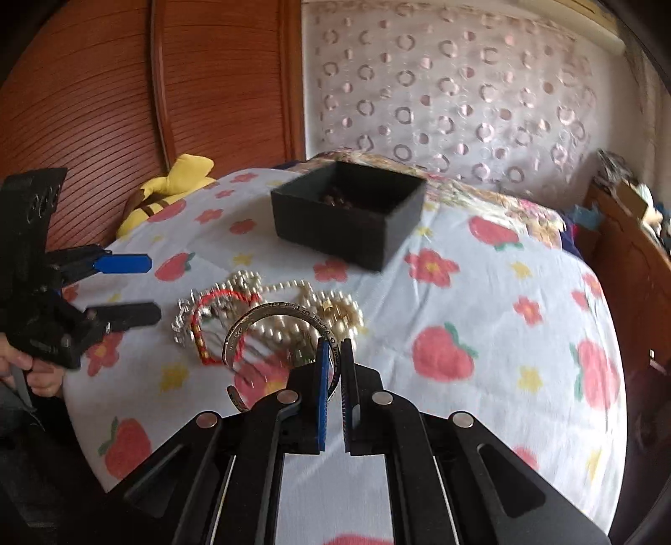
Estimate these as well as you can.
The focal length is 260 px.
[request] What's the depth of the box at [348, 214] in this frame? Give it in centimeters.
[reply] around 20.9 cm
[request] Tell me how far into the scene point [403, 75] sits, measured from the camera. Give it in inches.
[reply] around 56.6 in
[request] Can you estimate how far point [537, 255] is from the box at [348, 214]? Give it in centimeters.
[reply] around 25.8 cm
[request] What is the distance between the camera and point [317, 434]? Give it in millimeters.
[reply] around 69 mm
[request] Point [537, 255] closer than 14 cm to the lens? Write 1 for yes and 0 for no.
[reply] 0
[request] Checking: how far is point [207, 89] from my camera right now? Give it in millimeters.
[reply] around 696 mm
